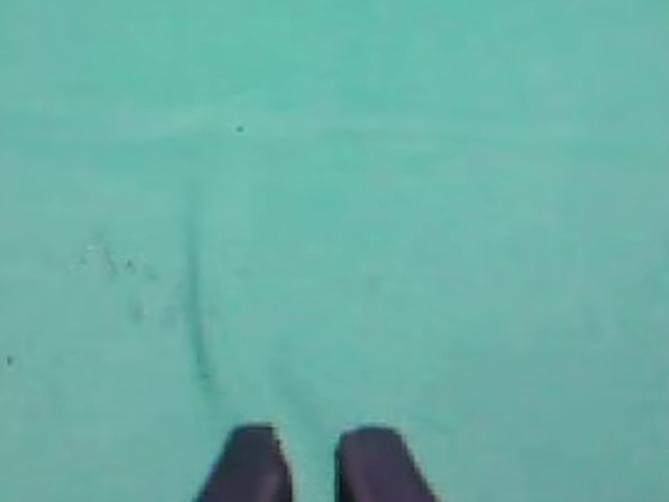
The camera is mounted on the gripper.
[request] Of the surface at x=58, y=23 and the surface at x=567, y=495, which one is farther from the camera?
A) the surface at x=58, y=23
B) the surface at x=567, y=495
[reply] A) the surface at x=58, y=23
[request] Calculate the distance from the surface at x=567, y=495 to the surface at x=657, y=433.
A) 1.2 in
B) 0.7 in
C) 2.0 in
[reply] A) 1.2 in
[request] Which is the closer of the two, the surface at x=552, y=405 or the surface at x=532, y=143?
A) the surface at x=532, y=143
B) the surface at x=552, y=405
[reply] B) the surface at x=552, y=405
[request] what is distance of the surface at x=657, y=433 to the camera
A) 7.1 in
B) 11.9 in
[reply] B) 11.9 in
